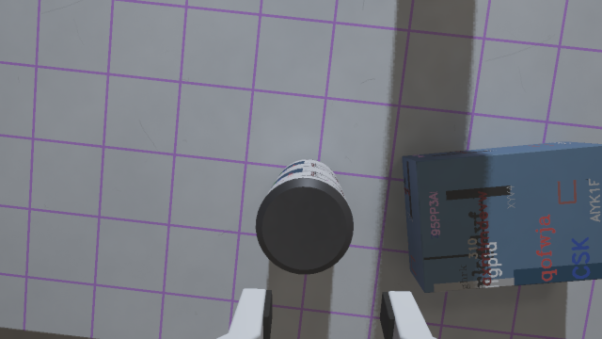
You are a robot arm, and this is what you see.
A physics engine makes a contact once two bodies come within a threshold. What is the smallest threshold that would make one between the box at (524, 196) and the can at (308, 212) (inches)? 2.1
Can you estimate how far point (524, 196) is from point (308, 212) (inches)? 6.8
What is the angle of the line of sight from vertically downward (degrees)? 6
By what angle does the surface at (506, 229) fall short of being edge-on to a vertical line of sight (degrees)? 90
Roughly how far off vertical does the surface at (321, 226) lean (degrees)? 90
